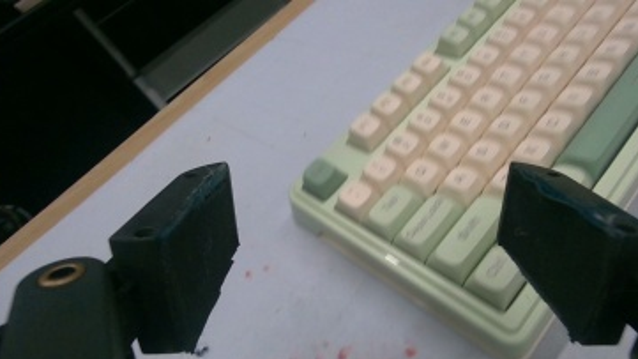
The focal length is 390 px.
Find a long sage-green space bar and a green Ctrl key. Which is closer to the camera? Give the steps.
Long sage-green space bar: at (605, 133), depth ~ 16.5 cm
Green Ctrl key: at (324, 177), depth ~ 20.1 cm
Compare the depths: 16.5 < 20.1
Closer to the camera: long sage-green space bar
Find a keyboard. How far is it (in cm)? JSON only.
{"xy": [557, 84], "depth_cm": 19.2}
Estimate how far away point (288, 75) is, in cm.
36.2
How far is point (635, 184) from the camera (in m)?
0.16
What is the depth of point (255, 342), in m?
0.20
